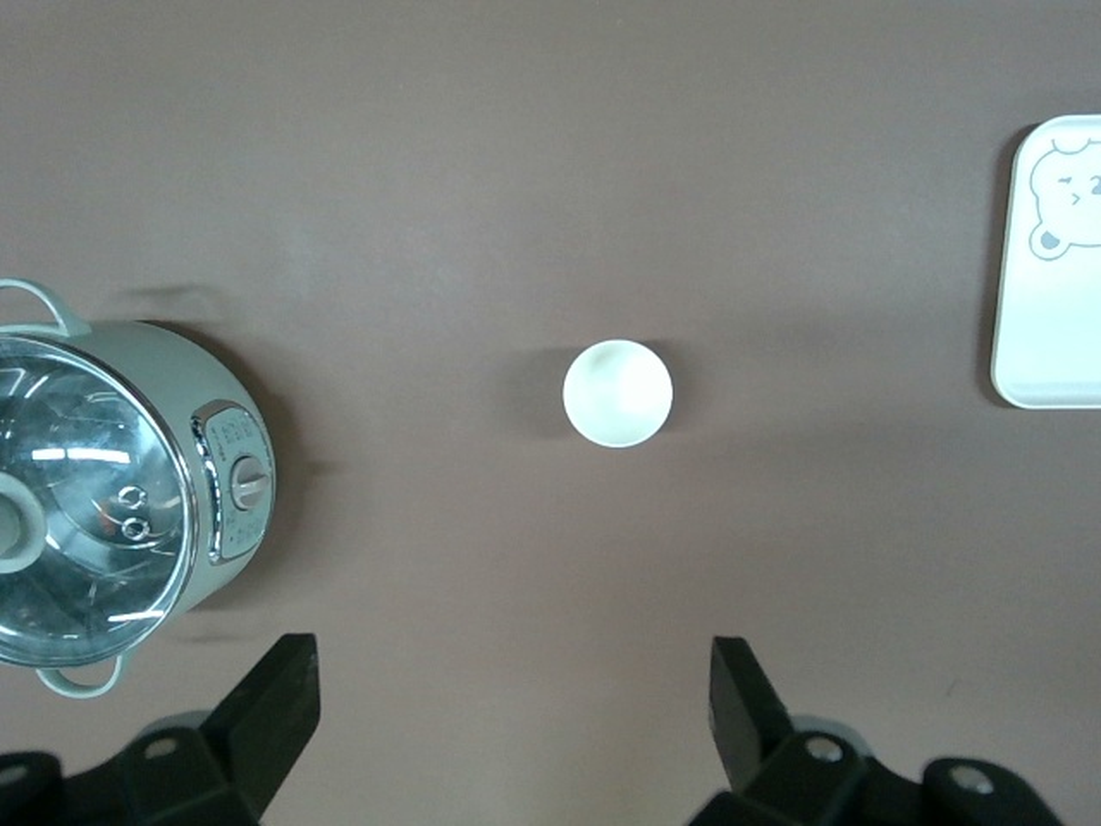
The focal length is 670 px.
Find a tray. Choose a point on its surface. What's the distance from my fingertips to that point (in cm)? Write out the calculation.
Where the fingertips would meet: pixel (514, 672), depth ~ 16.4 cm
Tray: pixel (1050, 293), depth ~ 52.3 cm
Forward = object depth - fingertip depth = 52.3 - 16.4 = 35.9 cm
Right of the fingertips ~ 40.1 cm
Down from the fingertips ~ -16.3 cm
Total distance = sqrt(forward**2 + right**2 + down**2) = sqrt(35.9**2 + 40.1**2 + (-16.3)**2) = 56.2 cm
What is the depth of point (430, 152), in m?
0.533
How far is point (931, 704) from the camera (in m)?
0.593
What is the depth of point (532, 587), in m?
0.594
